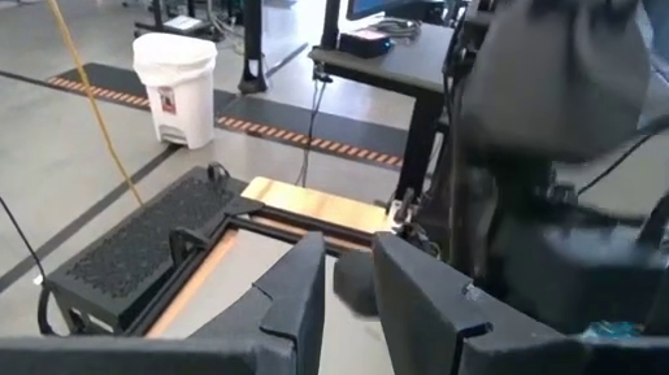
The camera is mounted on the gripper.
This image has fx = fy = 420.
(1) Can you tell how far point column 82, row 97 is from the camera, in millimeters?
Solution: 2996
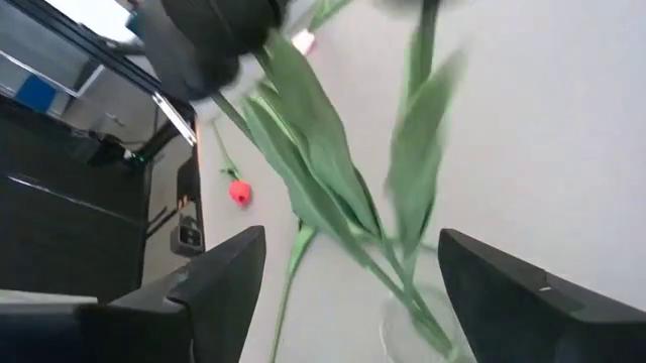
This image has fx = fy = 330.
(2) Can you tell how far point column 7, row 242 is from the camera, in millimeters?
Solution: 1847
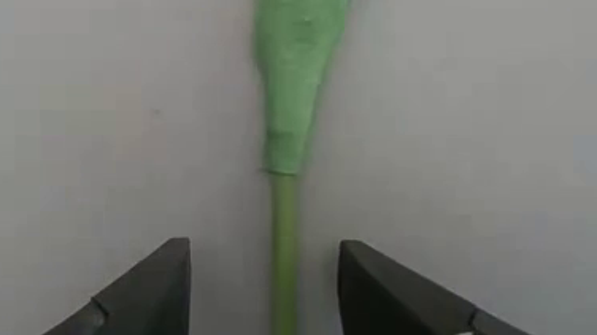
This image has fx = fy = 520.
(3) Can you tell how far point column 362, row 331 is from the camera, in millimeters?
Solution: 93
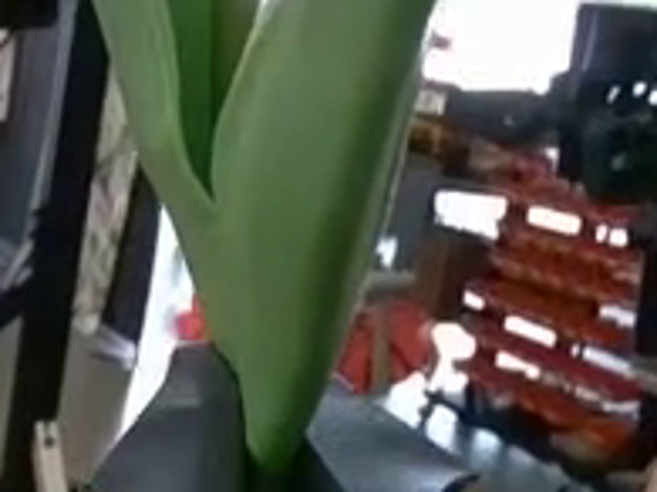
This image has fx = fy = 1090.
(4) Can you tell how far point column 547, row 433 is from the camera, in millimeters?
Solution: 4202
